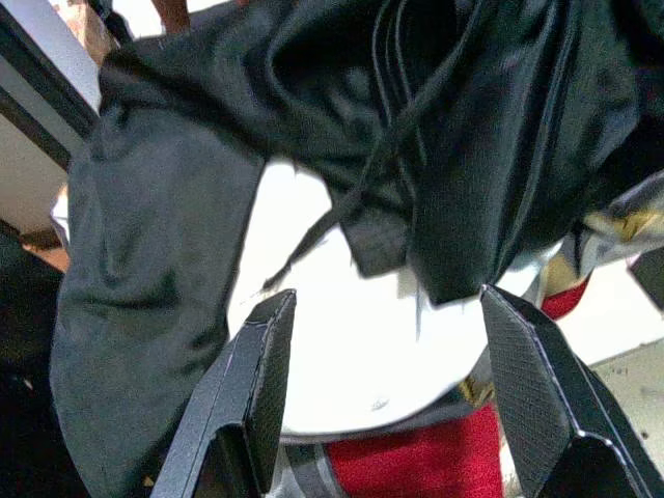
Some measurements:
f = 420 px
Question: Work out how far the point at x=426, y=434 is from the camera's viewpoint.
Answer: 7.8 inches

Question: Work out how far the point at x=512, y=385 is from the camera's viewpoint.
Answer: 3.6 inches

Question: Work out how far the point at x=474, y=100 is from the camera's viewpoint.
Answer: 5.6 inches

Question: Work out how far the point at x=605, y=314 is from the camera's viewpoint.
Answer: 30.2 inches

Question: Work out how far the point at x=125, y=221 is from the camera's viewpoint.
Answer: 8.3 inches

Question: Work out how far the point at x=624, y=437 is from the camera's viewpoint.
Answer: 2.6 inches

